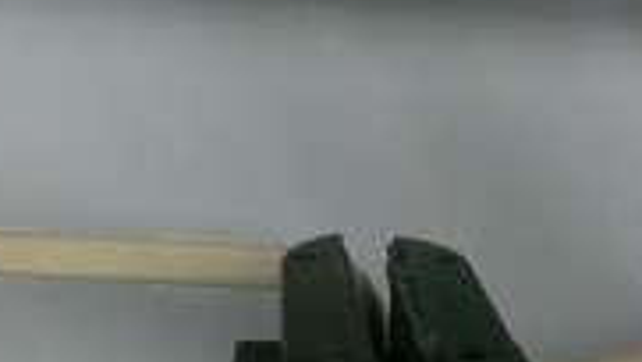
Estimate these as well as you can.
Taking depth into account, pixel (242, 115) and pixel (303, 321) are 0.06 meters apart.
From where the picture was taken, pixel (129, 40) is about 0.13 meters away.
The distance between the lens and pixel (462, 239) is 0.13 meters.
The straight-line distance between pixel (462, 239) and pixel (285, 179) is 0.03 meters.
For pixel (526, 69) versus pixel (303, 321), closer to the camera is pixel (303, 321).
